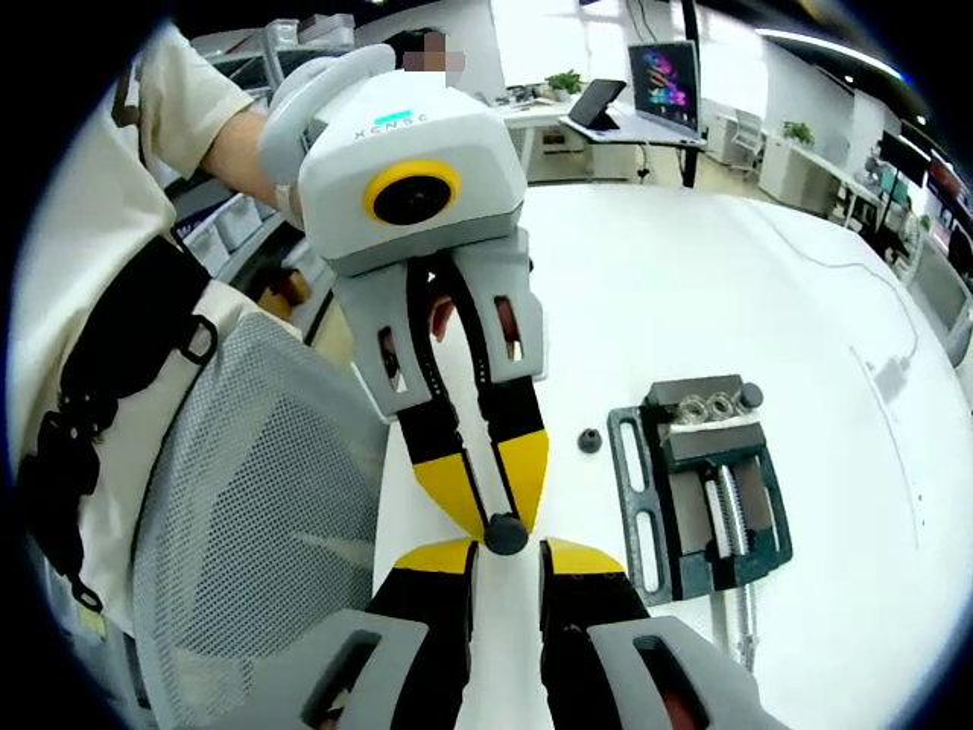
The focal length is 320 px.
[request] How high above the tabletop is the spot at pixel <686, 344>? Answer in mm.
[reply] 0 millimeters
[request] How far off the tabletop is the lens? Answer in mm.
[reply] 225 millimeters
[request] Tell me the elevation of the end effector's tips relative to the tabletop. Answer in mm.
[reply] 88 millimeters
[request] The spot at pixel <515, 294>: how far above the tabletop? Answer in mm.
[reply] 147 millimeters
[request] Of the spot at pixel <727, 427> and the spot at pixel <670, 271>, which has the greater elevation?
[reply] the spot at pixel <727, 427>
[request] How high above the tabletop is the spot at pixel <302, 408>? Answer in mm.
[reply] 59 millimeters
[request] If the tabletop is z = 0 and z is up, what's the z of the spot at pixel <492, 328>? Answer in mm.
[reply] 140 millimeters
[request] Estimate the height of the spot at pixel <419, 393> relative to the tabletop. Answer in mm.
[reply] 131 millimeters
